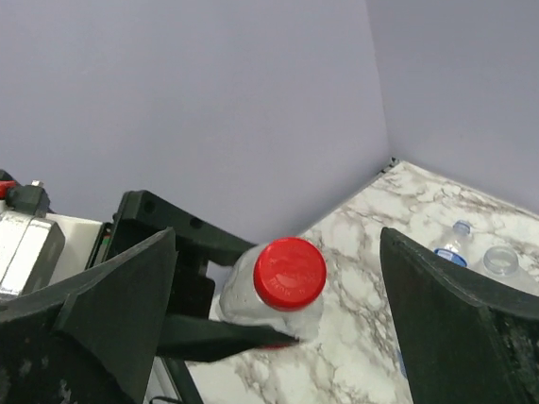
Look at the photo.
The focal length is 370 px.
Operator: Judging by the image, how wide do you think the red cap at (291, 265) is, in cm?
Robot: I'd estimate 3.1 cm.
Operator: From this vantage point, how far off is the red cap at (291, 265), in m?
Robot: It's roughly 0.159 m from the lens.
